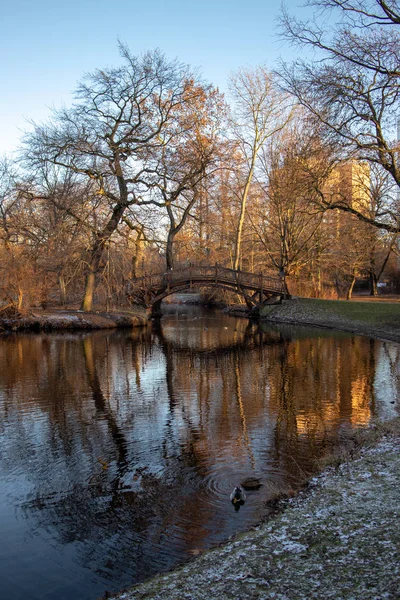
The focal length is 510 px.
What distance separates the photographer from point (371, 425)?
396 inches

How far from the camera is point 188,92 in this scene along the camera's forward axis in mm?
32312

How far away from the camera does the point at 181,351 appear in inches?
842

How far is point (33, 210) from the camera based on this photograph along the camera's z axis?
33812 mm

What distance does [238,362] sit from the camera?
60.8 feet

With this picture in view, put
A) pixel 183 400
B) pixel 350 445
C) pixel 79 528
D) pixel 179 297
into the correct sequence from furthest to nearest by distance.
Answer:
pixel 179 297, pixel 183 400, pixel 350 445, pixel 79 528

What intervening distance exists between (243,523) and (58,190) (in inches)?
1215

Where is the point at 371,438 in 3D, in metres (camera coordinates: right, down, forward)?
(2.99, 2.41, 8.80)

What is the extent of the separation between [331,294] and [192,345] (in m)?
21.8

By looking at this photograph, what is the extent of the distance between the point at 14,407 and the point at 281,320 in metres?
24.5

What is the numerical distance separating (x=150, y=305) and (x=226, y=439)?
2570 centimetres

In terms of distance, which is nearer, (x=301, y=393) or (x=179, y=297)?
(x=301, y=393)

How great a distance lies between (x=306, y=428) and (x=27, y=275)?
22.1 m

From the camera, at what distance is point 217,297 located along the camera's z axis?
47.3 meters

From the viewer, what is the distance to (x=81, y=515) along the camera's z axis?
679cm

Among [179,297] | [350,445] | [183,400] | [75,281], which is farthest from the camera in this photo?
[179,297]

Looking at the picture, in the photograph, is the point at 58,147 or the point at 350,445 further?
the point at 58,147

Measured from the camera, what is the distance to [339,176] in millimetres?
29609

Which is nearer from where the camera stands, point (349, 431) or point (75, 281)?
point (349, 431)

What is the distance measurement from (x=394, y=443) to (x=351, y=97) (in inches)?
501

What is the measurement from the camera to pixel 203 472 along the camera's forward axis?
810 cm

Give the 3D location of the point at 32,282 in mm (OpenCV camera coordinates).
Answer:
(-9569, -1000, 28859)

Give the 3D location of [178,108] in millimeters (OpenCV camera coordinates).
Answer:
(-1359, -12107, 31938)
